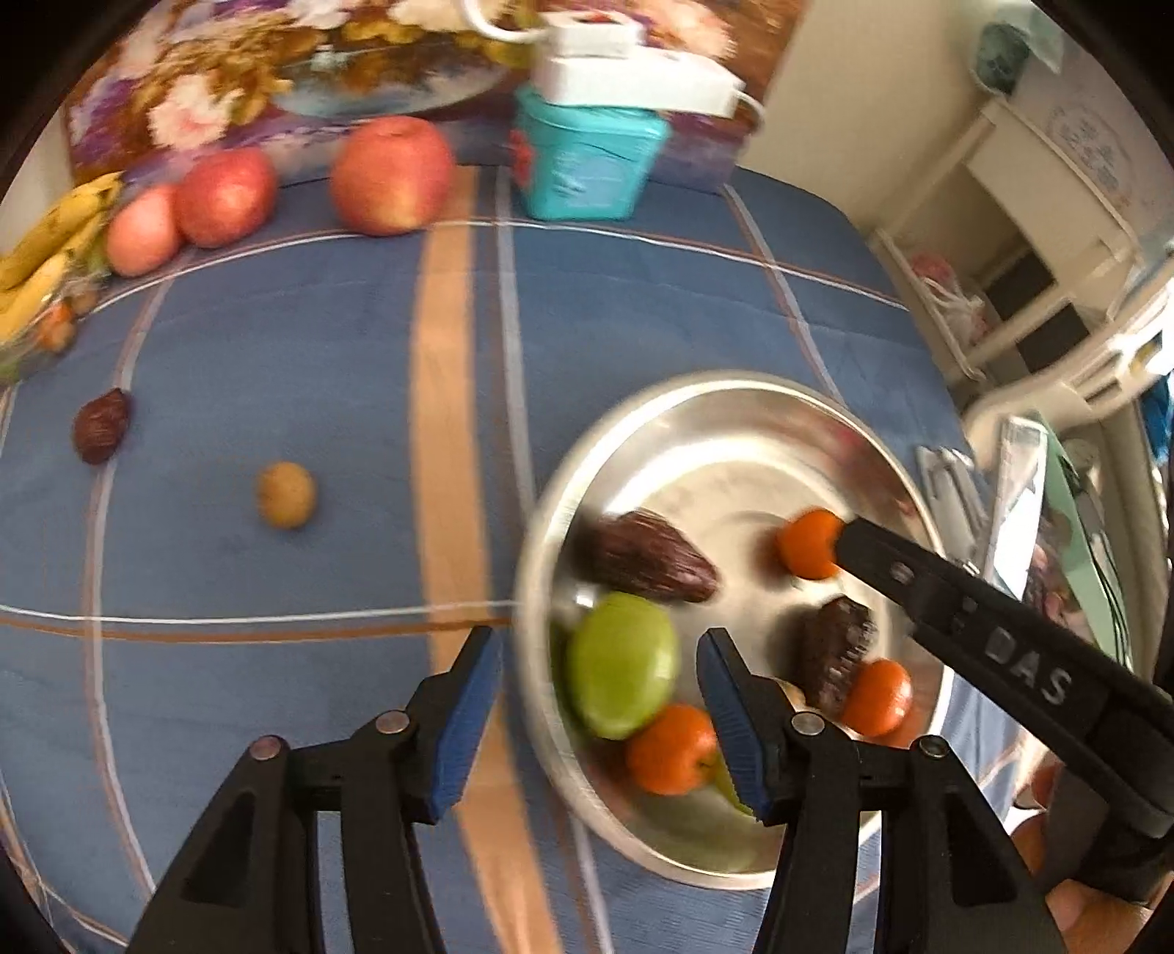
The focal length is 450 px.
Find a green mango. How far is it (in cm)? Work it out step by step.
Location: (625, 650)
Opposite edges: (579, 715), (666, 612)
Size in pixels = sqrt((666 - 579)**2 + (715 - 612)**2) = 135 px
True size ~ 4.9 cm
Distance = focal length * true size / size in pixels = 450 * 4.9 / 135 = 16.3 cm
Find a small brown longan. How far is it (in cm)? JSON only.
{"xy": [287, 492], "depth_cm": 14.5}
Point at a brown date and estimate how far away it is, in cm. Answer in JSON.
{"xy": [642, 555], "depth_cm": 16.5}
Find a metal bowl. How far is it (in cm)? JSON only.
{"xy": [727, 455], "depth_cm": 21.5}
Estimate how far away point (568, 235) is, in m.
0.240
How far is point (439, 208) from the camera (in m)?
0.211
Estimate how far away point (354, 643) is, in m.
0.154
